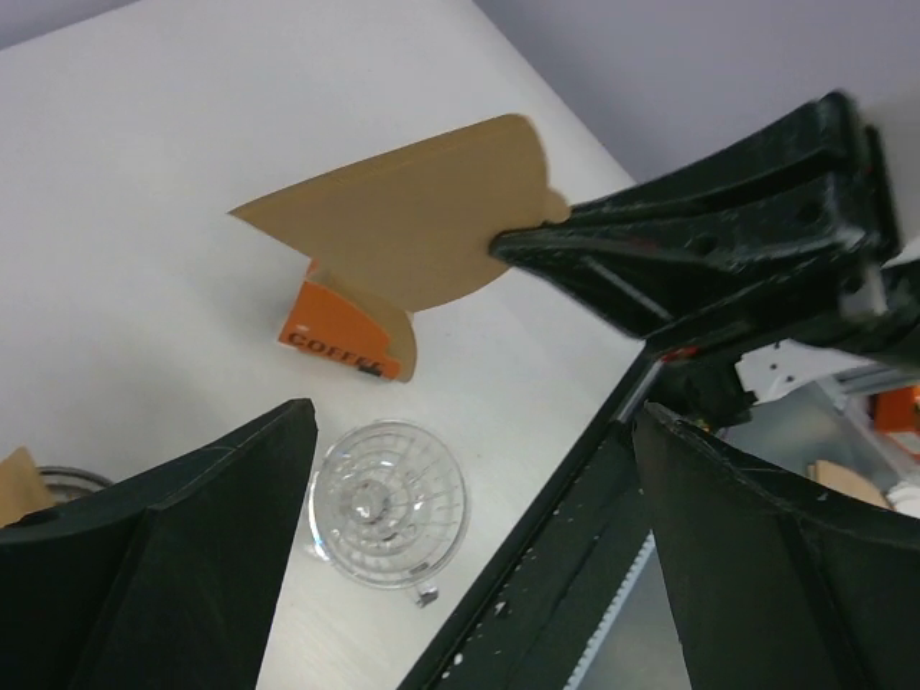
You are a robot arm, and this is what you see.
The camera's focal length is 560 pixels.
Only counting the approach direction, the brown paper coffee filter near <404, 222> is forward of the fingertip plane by 94 millimeters.
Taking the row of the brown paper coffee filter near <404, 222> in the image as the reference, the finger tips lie below it.
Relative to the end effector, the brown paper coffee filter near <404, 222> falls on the left.
